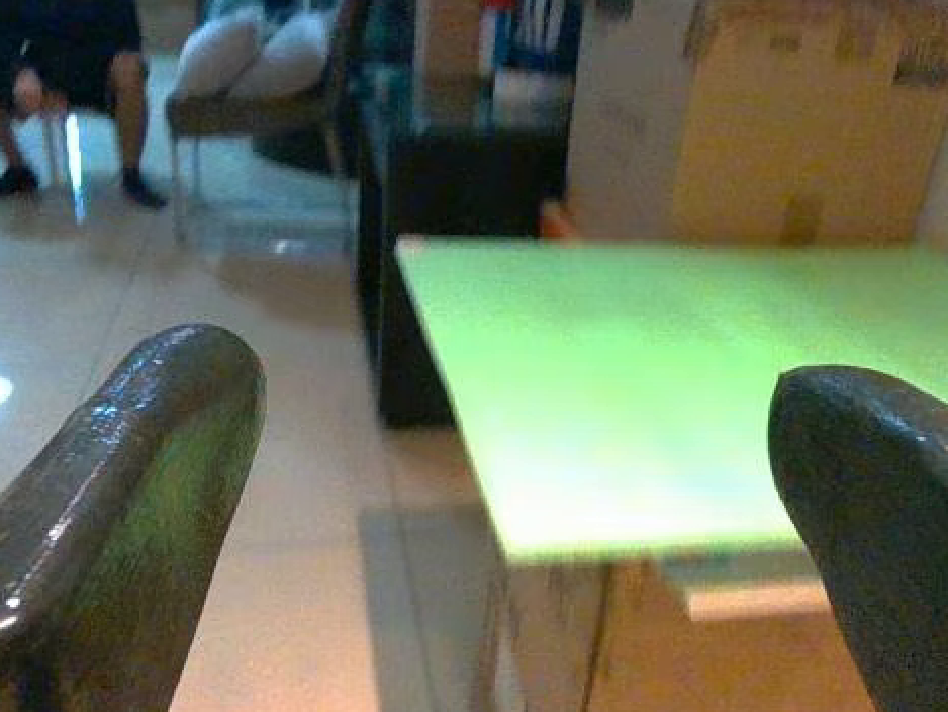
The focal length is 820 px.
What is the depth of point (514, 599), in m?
0.782
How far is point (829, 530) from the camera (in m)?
0.091
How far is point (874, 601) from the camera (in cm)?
8.2
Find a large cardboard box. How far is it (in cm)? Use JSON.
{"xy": [740, 116], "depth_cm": 84.5}
